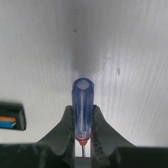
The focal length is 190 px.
As far as I can tell, the screwdriver at <82, 102> is 12.7 centimeters from the camera.
As far as I can tell, the spot at pixel <57, 96> is 18.0 centimeters from the camera.
As far as I can tell, the spot at pixel <151, 78> is 15.9 centimeters from the camera.
As far as I can tell, the spot at pixel <47, 92> is 17.8 centimeters from the camera.
As far as I can tell, the spot at pixel <127, 128> is 21.5 centimeters from the camera.
As far as I can tell, the spot at pixel <118, 48> is 13.9 centimeters from the camera.
The estimated depth of the spot at pixel <48, 138> from the camera is 8.2 centimeters.
The distance from the camera to the spot at pixel <111, 115> is 19.9 centimeters.
